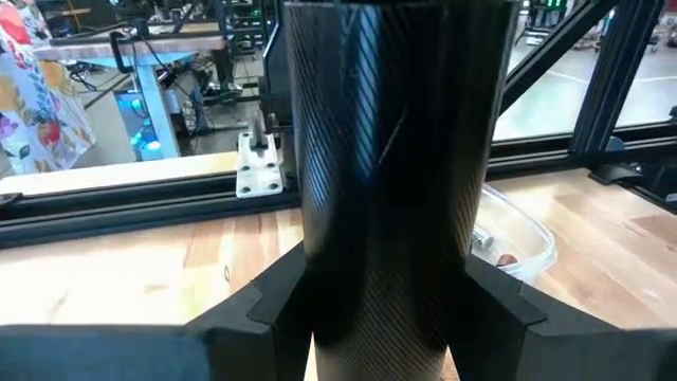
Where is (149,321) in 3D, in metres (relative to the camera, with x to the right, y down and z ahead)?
(-0.134, 0.090, 0.238)

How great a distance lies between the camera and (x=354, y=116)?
5.7 centimetres

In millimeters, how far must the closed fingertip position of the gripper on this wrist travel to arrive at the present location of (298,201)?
252

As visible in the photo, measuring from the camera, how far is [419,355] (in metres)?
0.081

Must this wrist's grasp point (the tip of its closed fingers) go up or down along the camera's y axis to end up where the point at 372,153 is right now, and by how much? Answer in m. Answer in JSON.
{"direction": "up", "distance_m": 0.026}

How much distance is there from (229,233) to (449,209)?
0.283m

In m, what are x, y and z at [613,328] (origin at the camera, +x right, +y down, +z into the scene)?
(0.042, 0.021, 0.052)

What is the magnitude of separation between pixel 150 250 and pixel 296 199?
0.140 m

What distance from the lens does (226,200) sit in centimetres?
33.9

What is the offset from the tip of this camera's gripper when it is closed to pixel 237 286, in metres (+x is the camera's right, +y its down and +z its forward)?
(-0.091, 0.053, 0.157)

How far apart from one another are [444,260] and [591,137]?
44.2cm

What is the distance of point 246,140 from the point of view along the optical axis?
42.2 cm

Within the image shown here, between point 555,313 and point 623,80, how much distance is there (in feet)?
1.419

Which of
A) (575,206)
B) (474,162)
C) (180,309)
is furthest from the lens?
(575,206)

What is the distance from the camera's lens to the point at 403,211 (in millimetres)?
63

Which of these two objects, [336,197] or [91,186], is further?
[91,186]

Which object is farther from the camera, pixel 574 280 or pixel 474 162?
pixel 574 280

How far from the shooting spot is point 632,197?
365 millimetres

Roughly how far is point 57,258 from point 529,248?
406 mm

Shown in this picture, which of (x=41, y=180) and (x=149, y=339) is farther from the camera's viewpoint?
(x=41, y=180)

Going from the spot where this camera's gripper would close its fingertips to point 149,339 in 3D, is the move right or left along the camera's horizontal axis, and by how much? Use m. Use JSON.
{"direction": "left", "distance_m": 0.030}

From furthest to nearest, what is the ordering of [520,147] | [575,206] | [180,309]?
[520,147] > [575,206] > [180,309]

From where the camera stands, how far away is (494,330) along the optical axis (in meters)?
0.068

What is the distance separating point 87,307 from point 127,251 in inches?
2.33

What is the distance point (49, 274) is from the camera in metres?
0.275

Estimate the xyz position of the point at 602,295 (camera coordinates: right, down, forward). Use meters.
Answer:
(0.197, 0.077, 0.255)

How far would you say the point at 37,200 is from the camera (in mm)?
335
